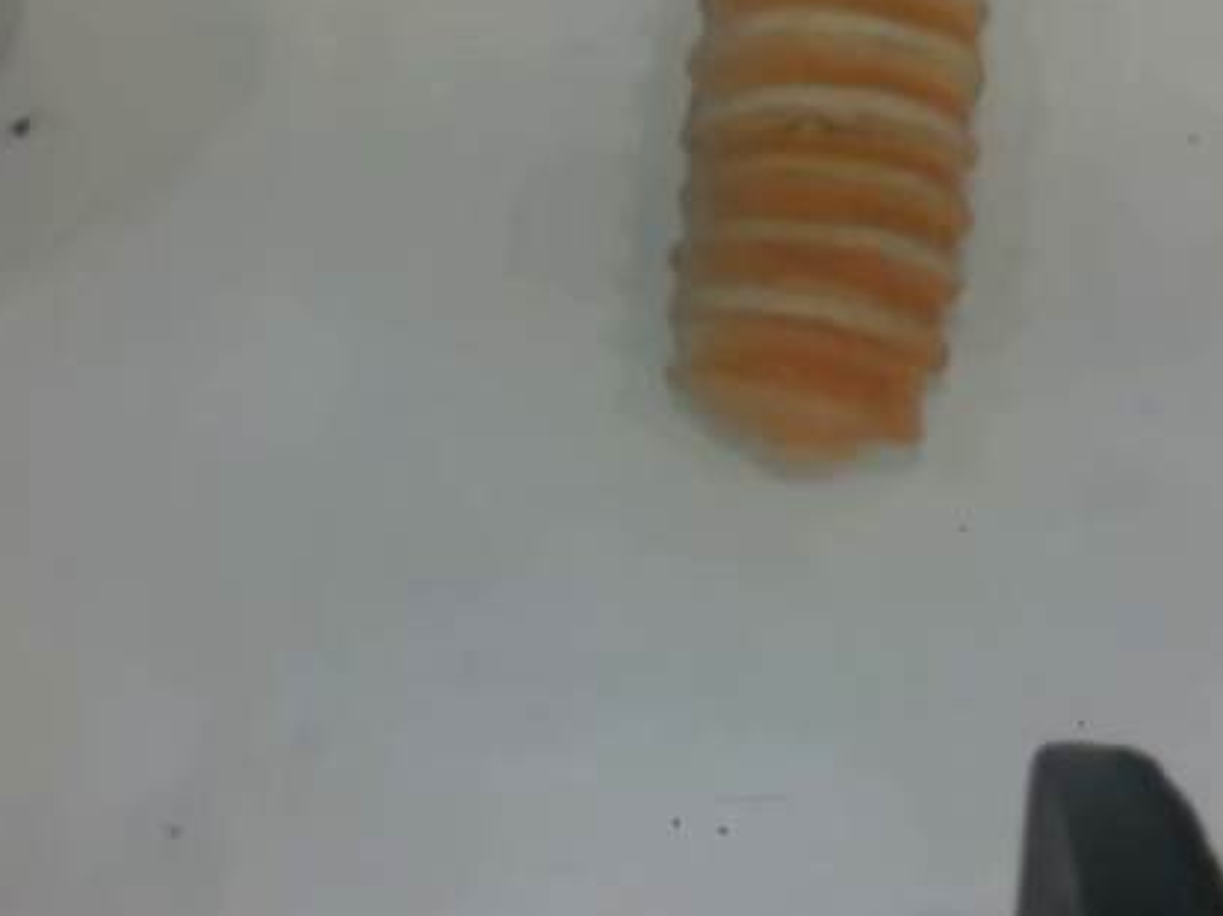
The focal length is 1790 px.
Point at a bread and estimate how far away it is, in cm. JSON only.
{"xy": [837, 72], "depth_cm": 37.7}
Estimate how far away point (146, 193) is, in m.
0.426
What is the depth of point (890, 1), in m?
0.384
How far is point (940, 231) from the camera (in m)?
0.374
